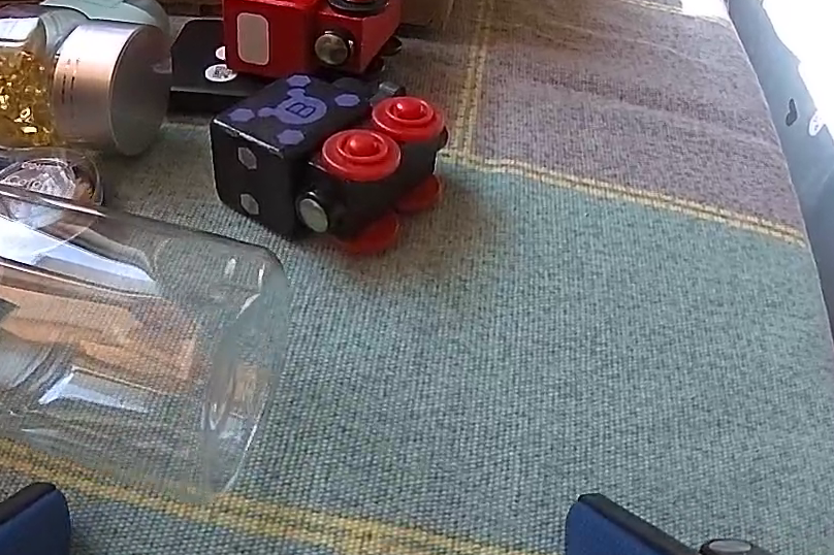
(1) Taking the top-left corner as the origin, which would have the minimum y pixel coordinate, the red toy train near (309, 18) or the black toy block near (330, 159)?
Solution: the red toy train
(2) Rotate this image 180 degrees: would the red toy train near (309, 18) then appear higher than the black toy block near (330, 159)?
Solution: no
